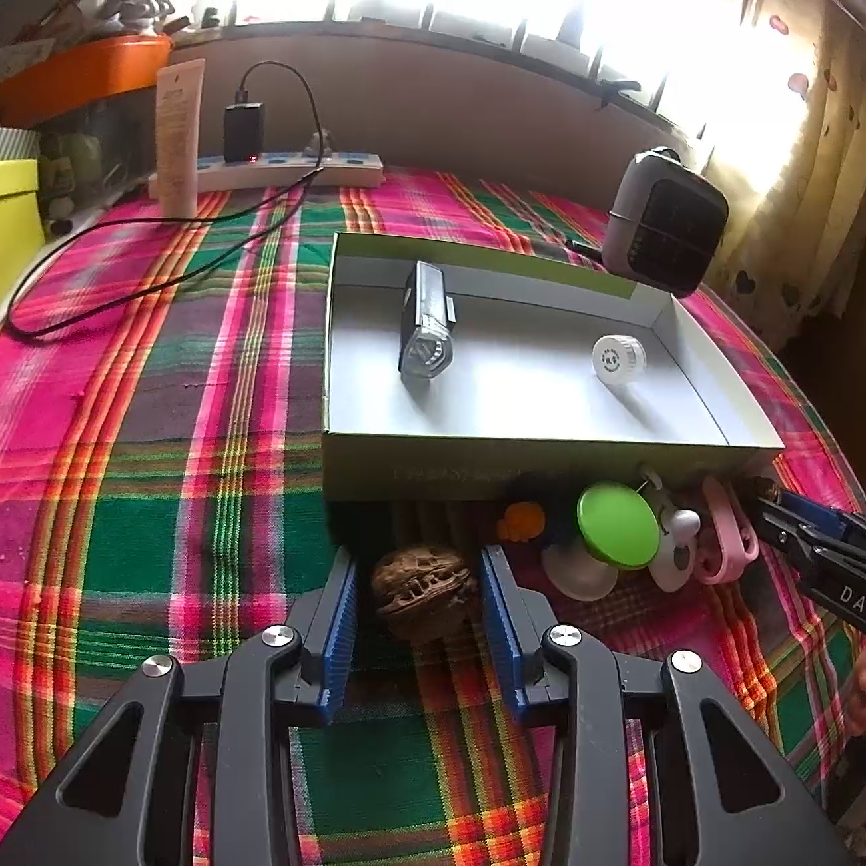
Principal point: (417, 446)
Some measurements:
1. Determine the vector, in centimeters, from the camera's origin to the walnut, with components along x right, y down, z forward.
[0.1, 3.7, 10.6]
